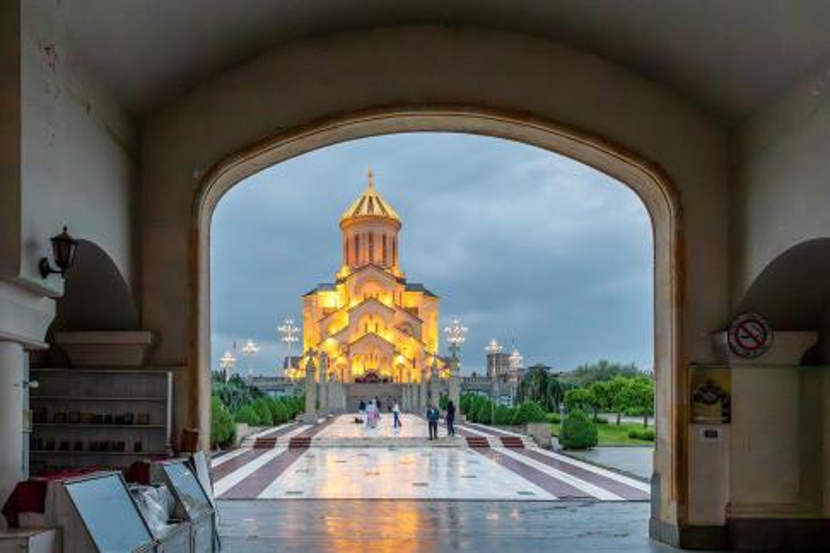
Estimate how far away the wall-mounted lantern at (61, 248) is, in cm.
562.5
